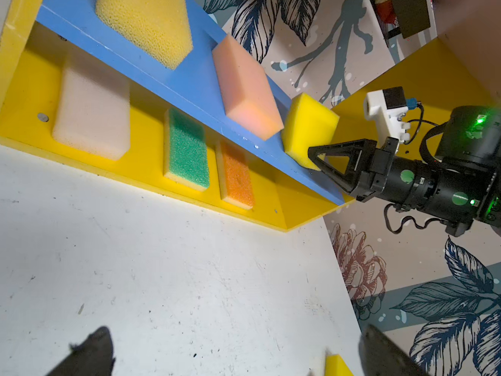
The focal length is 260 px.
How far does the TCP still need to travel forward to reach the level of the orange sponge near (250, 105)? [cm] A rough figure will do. Roughly 21cm.
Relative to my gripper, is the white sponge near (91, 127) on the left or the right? Left!
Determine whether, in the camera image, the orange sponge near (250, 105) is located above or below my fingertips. The orange sponge near (250, 105) appears above the fingertips in the camera image.
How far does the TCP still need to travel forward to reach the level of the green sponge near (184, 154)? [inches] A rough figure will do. About 12in along the axis.
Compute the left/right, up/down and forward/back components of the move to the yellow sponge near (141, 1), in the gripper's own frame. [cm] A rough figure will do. Go 7cm left, 12cm up and 17cm forward.
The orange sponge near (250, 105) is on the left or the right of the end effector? Pretty sure it's right.
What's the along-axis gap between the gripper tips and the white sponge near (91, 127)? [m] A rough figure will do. 0.21m along the approach axis.
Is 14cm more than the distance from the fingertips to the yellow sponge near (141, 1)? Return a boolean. False
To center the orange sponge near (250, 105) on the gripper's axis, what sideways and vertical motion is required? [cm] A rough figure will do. It's 2cm right and 4cm up in the gripper's frame.
